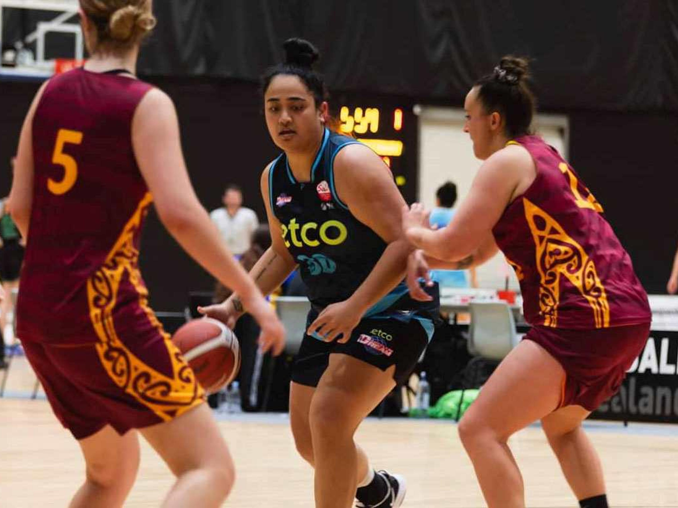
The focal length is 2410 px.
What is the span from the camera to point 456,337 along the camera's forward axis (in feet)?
67.2

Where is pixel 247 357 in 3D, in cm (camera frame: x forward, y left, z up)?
(1962, 75, -85)

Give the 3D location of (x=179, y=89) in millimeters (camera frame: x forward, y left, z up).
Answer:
(32774, 2171, 2240)

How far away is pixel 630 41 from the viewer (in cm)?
3351

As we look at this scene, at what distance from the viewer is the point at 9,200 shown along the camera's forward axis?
6524mm

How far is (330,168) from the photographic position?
28.3 ft

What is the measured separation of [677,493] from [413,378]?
39.3 ft

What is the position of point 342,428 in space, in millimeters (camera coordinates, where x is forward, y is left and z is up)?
(8453, -11, -615)

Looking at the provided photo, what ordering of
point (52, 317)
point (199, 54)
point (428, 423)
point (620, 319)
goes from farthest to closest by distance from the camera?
point (199, 54) > point (428, 423) > point (620, 319) > point (52, 317)

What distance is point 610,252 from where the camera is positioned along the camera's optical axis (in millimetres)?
8003

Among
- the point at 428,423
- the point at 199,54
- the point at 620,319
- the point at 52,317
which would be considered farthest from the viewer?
the point at 199,54

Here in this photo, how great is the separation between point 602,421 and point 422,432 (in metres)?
2.23

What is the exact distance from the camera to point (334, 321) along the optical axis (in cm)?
816

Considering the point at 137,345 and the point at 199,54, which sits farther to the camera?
the point at 199,54

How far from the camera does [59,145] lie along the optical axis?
235 inches

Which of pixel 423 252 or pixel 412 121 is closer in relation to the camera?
pixel 423 252

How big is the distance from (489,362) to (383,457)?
4597mm

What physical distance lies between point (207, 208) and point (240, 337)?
45.5 ft

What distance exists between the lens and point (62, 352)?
5974 mm

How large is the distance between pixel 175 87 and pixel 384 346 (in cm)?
2425

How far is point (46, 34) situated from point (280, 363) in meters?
11.6

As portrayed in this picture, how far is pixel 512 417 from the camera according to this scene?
774 centimetres

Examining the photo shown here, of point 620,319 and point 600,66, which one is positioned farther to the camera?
point 600,66
